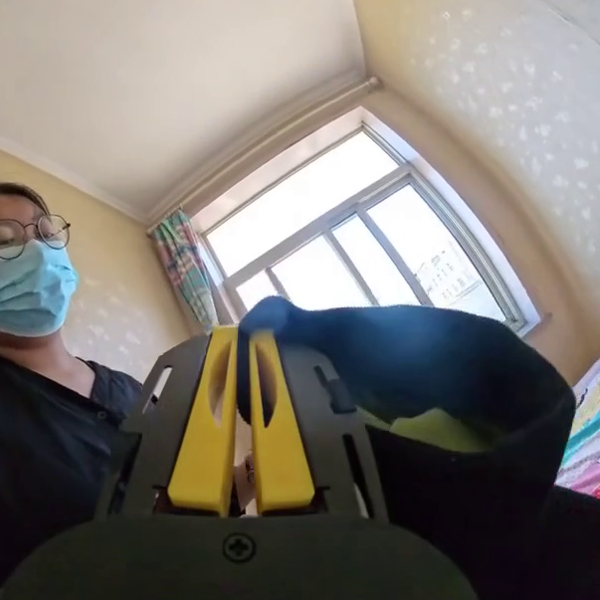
<question>How far does the camera sit from the spot at pixel (283, 269)?</question>
<answer>~235 centimetres</answer>
<question>Of the spot at pixel (274, 152) and the spot at pixel (442, 169), is the latter farther from the camera? Write 1 for yes and 0 for no.</question>
<answer>0</answer>
<question>distance camera the spot at pixel (462, 159)</question>
<answer>~190 centimetres</answer>
<question>What's the distance to the spot at pixel (349, 249) from the camera position?</question>
<answer>~225 centimetres</answer>
<question>Please determine whether the spot at pixel (473, 258) is closer to the camera than the spot at pixel (327, 174). Write 1 for yes and 0 for no.</question>
<answer>1</answer>
